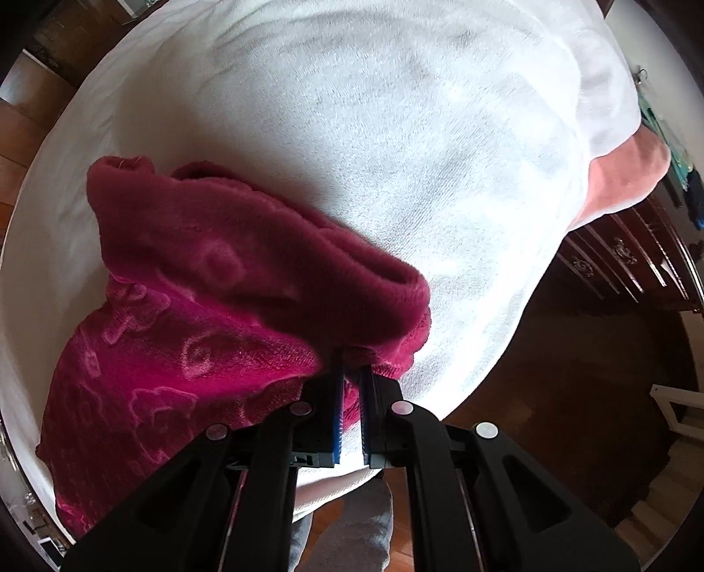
The pants near (198, 308) sit 100 millimetres from the camera.
Measured from the camera, the bed cover near (396, 132) is 107 millimetres away.
By my estimate, the surface at (475, 82) is 99 millimetres from the camera.
In this image, the depth of the surface at (271, 460) is roughly 56 millimetres.
The camera sees the surface at (446, 360) at a depth of 156 millimetres.
